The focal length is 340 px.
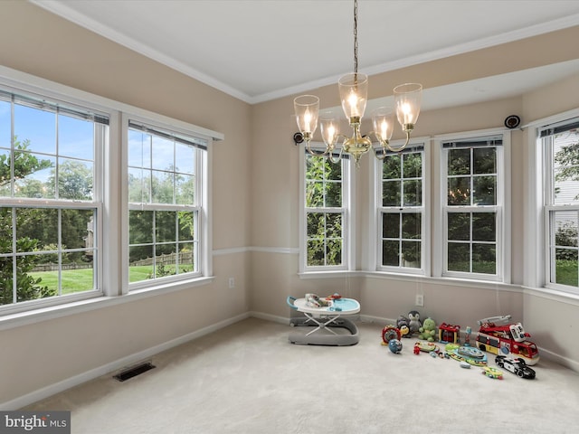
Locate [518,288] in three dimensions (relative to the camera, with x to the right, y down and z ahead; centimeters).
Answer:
(224, 70, 328)

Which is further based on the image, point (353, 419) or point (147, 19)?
point (147, 19)

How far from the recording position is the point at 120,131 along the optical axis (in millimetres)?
2775

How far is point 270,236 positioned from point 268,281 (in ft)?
1.84

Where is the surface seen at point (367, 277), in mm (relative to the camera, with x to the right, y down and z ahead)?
(945, 726, 4051)

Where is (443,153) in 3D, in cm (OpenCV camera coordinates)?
(170, -70, 370)

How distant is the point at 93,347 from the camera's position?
2.57 m

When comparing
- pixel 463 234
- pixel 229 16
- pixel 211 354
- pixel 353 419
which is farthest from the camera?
pixel 463 234

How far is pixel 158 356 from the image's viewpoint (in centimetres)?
298

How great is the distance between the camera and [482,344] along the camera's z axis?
3.14 metres

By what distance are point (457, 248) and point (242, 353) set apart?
2531 mm

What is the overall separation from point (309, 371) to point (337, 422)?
0.70 meters

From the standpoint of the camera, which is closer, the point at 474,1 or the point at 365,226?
the point at 474,1

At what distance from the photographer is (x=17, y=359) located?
7.11ft

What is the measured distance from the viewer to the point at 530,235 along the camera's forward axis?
125 inches

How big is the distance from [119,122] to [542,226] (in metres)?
3.86

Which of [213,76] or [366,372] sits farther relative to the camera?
[213,76]

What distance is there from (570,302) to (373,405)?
194cm

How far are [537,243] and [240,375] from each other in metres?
2.91

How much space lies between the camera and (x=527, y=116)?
3211mm

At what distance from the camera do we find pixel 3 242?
7.16 ft

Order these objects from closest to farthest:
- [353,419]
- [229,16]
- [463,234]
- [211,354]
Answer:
1. [353,419]
2. [229,16]
3. [211,354]
4. [463,234]

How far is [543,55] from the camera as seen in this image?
8.56 feet
